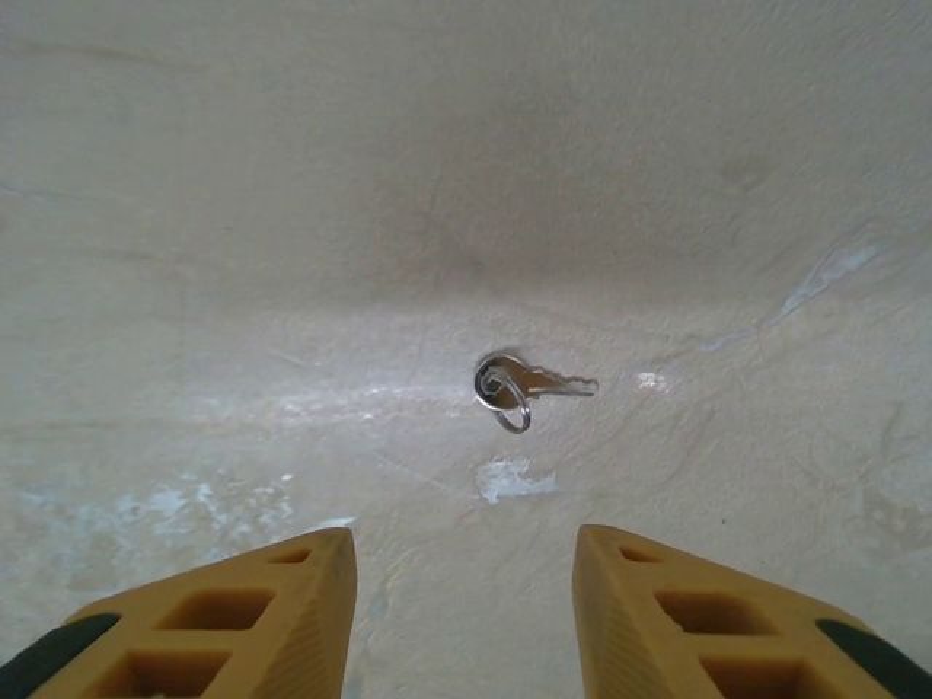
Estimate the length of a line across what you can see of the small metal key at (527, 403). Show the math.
Real size ≈ 1.9 cm
Edge pixels: (517, 433), (540, 365)
Apparent size = √((540 − 517)² + (433 − 365)²) = 72 px
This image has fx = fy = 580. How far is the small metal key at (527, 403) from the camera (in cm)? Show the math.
Distance = focal length × real size / apparent size = 580 × 1.9 / 72 = 15.3 cm
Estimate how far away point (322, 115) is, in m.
0.12
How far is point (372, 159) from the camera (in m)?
0.13
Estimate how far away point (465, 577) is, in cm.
16.9
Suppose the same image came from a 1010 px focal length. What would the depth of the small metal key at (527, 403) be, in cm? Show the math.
Distance = focal length × real size / apparent size = 1010 × 1.9 / 72 = 26.7 cm
